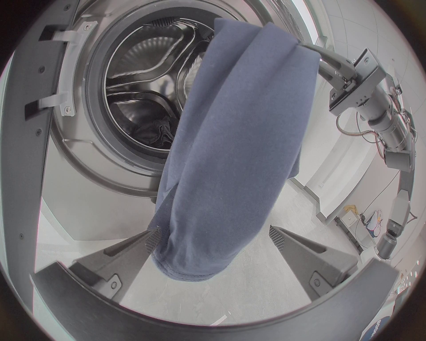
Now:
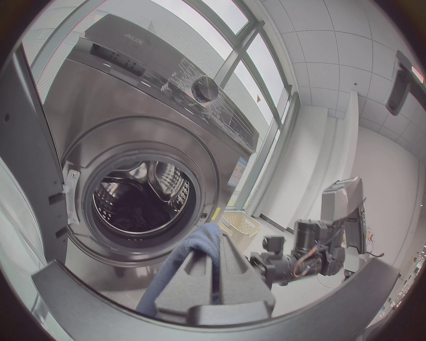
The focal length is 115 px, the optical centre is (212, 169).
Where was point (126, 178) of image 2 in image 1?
[147, 92]
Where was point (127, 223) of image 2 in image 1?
[150, 137]
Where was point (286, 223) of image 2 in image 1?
[305, 182]
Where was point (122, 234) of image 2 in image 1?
[142, 147]
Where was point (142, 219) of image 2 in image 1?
[170, 135]
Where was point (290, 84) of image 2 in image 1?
[325, 36]
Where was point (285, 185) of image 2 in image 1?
[311, 141]
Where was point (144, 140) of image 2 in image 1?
out of view
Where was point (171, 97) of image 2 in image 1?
out of view
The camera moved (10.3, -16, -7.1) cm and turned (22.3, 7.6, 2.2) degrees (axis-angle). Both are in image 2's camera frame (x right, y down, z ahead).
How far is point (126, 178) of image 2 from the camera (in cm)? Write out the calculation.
Match in image 1: (147, 92)
Lens distortion: too large to triangulate
Estimated depth ≈ 43.4 cm
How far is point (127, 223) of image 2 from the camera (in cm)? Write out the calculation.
Match in image 1: (150, 137)
Lens distortion: too large to triangulate
Estimated depth ≈ 32.7 cm
